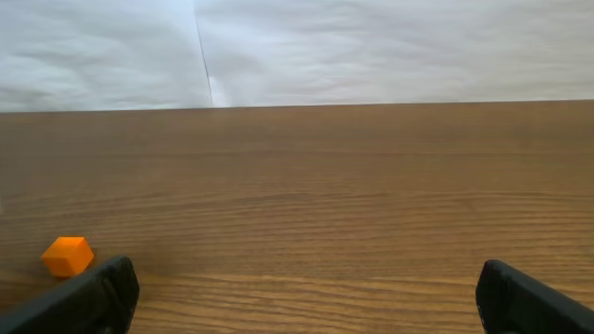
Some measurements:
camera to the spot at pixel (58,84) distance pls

66.5 cm.

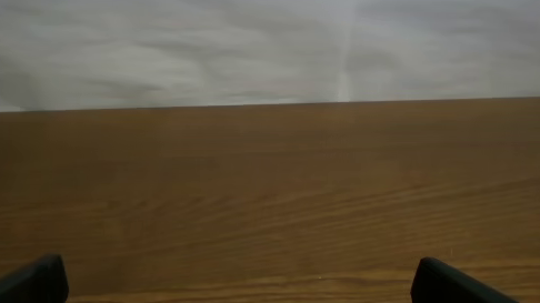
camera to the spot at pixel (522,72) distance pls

72.4 cm.

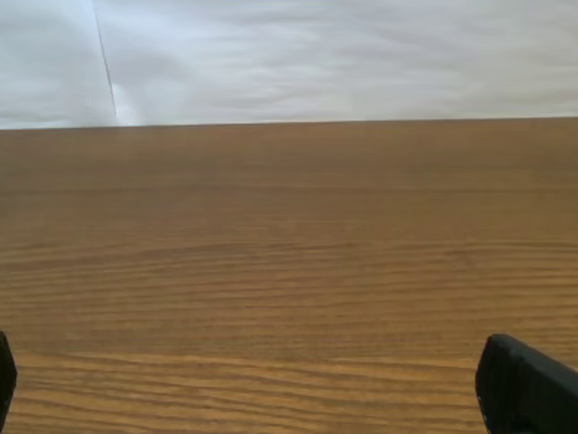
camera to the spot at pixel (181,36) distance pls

56.5 cm.

